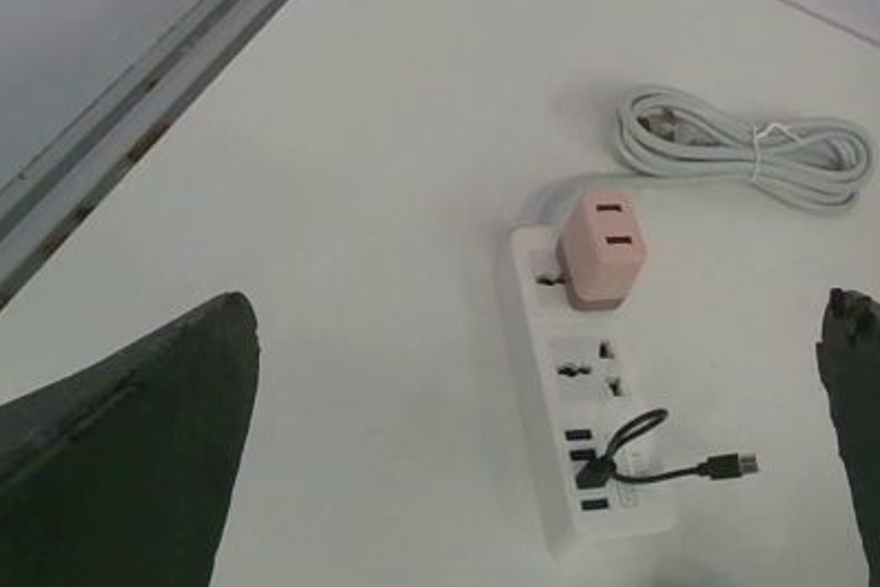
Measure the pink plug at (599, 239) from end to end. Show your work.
True size ≈ 5.4 cm
Edge pixels: (588, 194), (615, 306)
Size in pixels = √((615 - 588)² + (306 - 194)²) = 115 px
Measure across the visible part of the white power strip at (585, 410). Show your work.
True size ≈ 15.7 cm
Edge pixels: (547, 228), (615, 551)
Size in pixels = √((615 - 547)² + (551 - 228)²) = 330 px
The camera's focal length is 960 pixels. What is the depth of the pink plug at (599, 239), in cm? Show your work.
Depth = focal length · true size / size in pixels = 960 · 5.4 / 115 = 45.1 cm
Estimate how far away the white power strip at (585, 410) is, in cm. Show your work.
Depth = focal length · true size / size in pixels = 960 · 15.7 / 330 = 45.7 cm
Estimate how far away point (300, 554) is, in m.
0.380
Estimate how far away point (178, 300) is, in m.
0.434
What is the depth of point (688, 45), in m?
0.662
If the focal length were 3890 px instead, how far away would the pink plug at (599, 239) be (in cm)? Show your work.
Depth = focal length · true size / size in pixels = 3890 · 5.4 / 115 = 182.7 cm
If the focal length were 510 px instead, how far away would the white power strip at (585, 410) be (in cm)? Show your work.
Depth = focal length · true size / size in pixels = 510 · 15.7 / 330 = 24.3 cm
